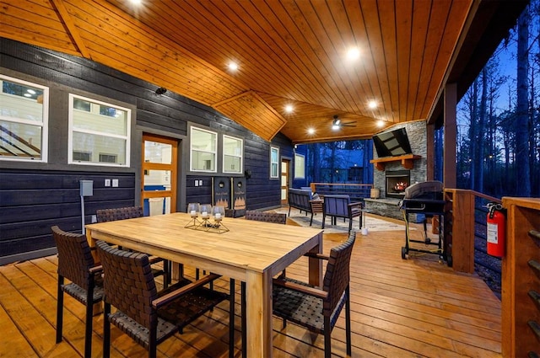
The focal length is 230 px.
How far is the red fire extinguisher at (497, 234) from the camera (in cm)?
147.9
